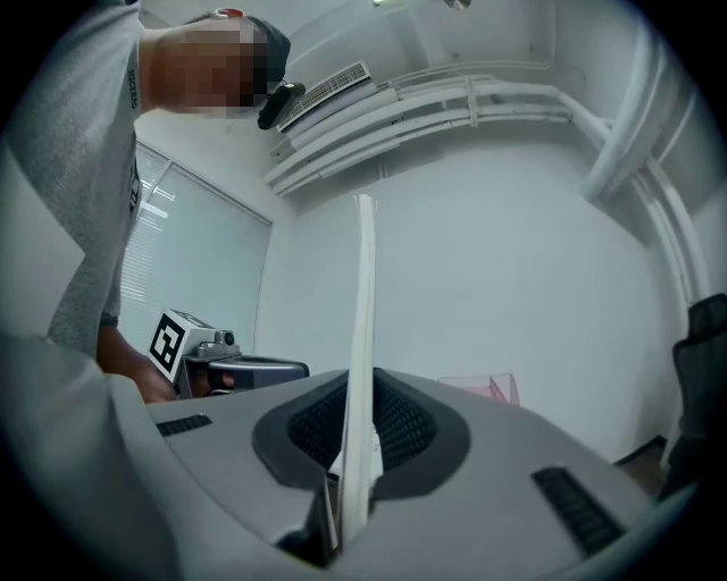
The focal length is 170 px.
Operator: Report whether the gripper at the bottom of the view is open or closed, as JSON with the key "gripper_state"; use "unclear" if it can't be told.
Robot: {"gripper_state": "unclear"}
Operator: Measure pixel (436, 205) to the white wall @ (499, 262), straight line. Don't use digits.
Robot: five hundred twenty-one millimetres
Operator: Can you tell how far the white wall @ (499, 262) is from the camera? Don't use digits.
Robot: seven hundred eighty-five millimetres
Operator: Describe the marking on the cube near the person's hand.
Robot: The cube has a black and white square marker pattern printed on its face.
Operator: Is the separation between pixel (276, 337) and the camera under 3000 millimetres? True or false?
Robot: true
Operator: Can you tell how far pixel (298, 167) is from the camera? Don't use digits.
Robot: one thousand three hundred fifty-seven millimetres
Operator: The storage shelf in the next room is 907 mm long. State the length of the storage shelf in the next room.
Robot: The storage shelf in the next room is 907 mm long.
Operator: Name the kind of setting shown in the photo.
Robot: An indoor room
